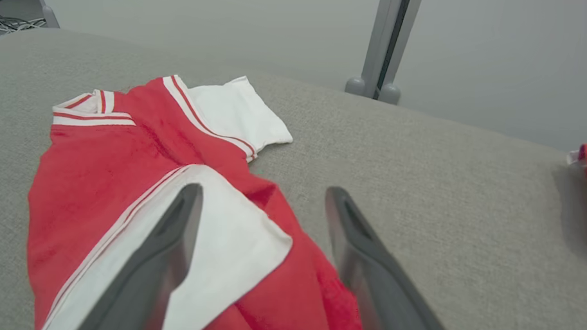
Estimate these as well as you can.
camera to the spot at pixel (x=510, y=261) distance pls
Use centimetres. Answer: approximately 21.7 centimetres
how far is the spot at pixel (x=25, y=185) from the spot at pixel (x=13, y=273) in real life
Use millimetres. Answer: approximately 79 millimetres
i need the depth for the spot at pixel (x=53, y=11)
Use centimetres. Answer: approximately 87.4 centimetres
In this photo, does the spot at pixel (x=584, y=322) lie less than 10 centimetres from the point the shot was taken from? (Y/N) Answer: N
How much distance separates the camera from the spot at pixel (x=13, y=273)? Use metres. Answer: approximately 0.179 metres
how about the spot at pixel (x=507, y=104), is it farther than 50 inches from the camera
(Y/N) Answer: N
